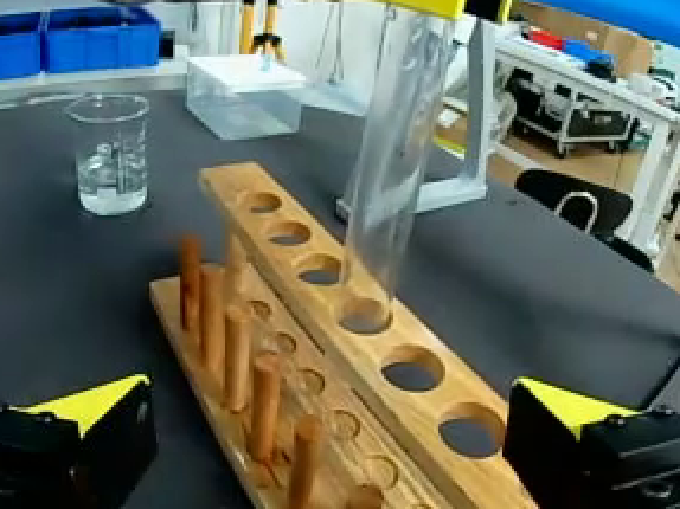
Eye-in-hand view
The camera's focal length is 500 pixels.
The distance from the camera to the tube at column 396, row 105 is 13.5 cm.
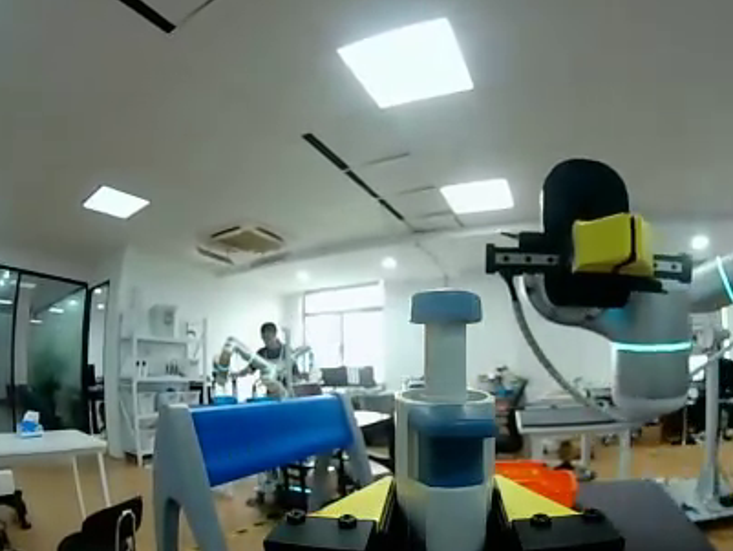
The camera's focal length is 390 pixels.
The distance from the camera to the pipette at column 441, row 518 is 8.3 cm.
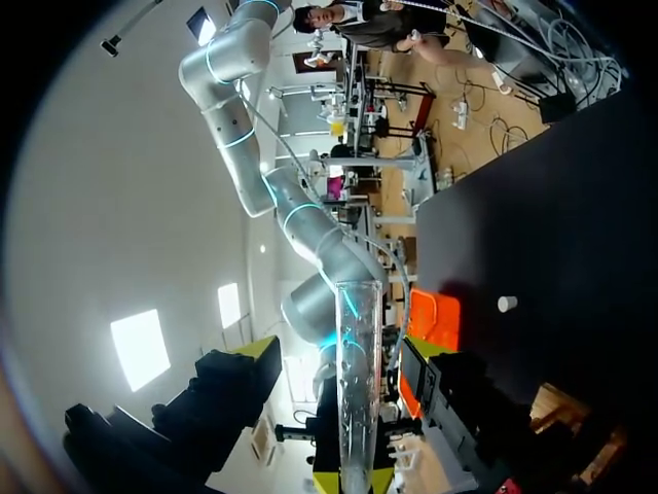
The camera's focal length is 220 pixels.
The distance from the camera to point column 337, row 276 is 35.2 cm.
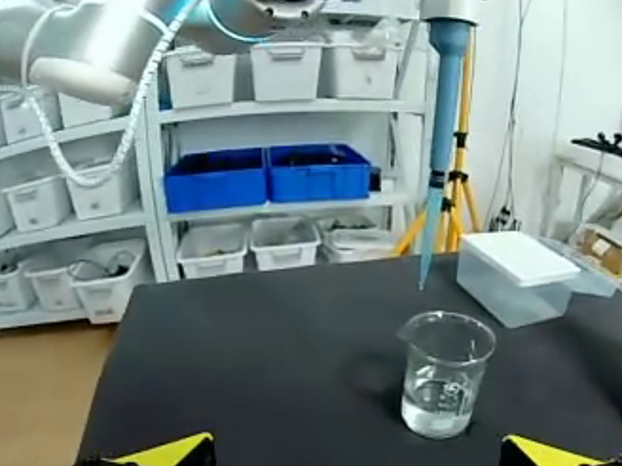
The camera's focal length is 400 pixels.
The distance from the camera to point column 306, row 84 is 148.0 cm.
